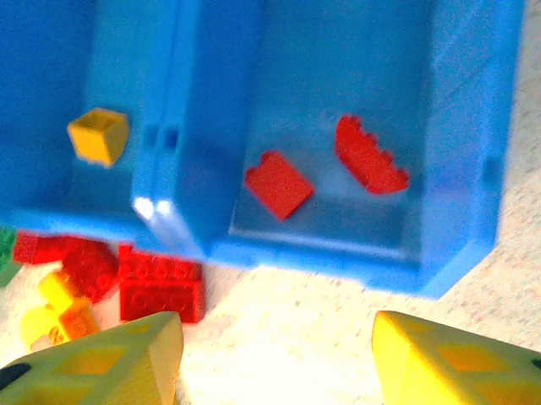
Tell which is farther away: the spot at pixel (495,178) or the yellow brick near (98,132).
the yellow brick near (98,132)

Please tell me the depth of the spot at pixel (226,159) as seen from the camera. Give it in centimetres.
22.1 centimetres

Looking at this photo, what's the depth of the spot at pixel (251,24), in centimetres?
23.5 centimetres

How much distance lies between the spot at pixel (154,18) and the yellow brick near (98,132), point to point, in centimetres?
11.1 centimetres

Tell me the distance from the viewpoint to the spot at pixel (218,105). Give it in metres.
0.196 metres

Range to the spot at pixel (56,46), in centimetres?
25.5 centimetres

